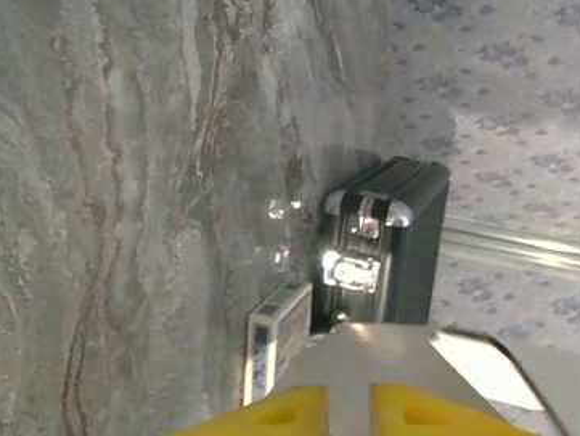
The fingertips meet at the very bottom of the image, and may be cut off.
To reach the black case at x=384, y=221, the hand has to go right.
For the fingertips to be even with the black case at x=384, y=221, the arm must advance thirty-one centimetres.
